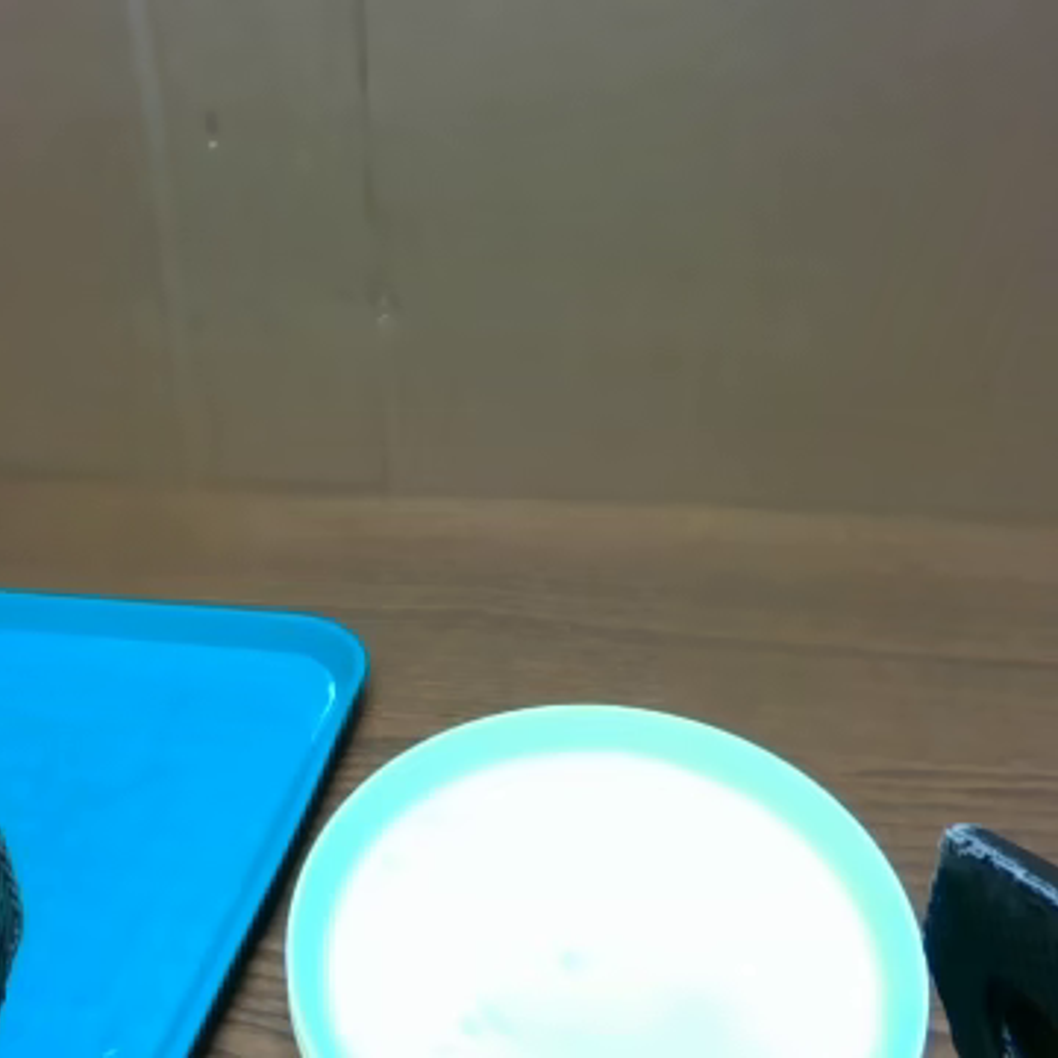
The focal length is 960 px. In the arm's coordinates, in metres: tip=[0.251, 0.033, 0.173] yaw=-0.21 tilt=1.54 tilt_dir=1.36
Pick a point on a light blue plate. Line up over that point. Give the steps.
Light blue plate: at (609, 880)
Spot straight below the gripper: below the picture
Gap right in the picture ≈ 0.043 m
Gap up in the picture ≈ 0.169 m
Picture right, in the arm's axes = (cos(yaw), sin(yaw)) = (cos(-0.21), sin(-0.21)) = (0.978, -0.208)
Picture up, in the arm's axes = (-sin(yaw), cos(yaw)) = (0.208, 0.978)
Move = gap right × picture right + gap up × picture up = 0.043 × (0.978, -0.208) + 0.169 × (0.208, 0.978) = (0.077, 0.156) m
Goal = tip + move = (0.251, 0.033) + (0.077, 0.156) = (0.328, 0.189) m
Distance to move = √(0.077² + 0.156²) = 0.174 m
Lined up to begin with (within 0.02 m)? 0.174 ≥ 0.02, so no
